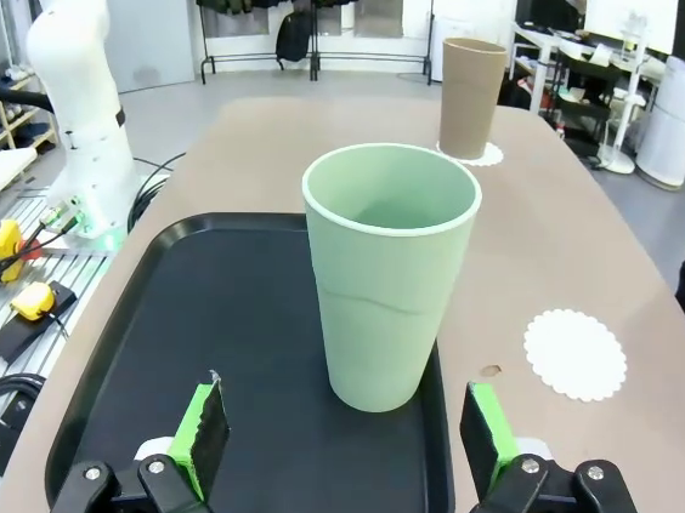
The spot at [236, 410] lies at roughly 28.5 centimeters from the camera.
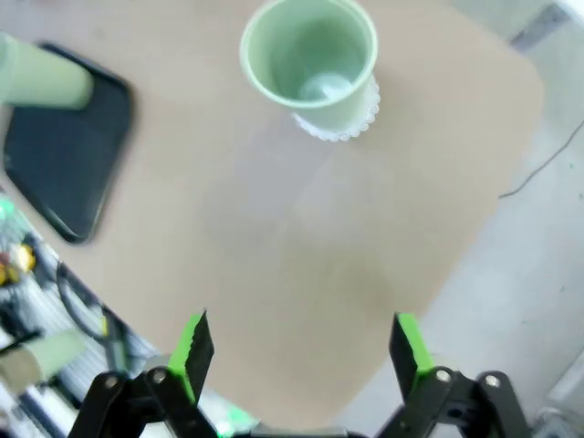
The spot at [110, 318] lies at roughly 58.5 centimeters from the camera.
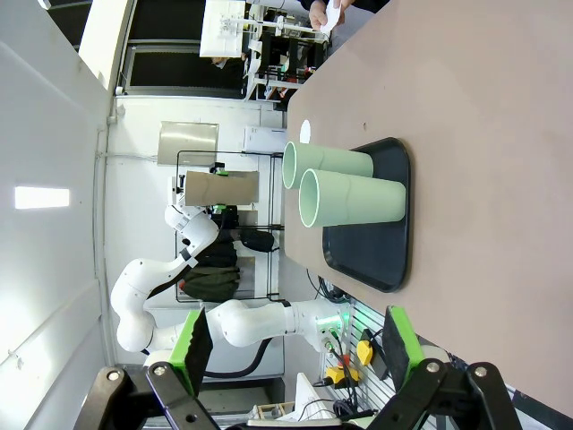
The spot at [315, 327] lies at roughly 100.1 centimeters from the camera.
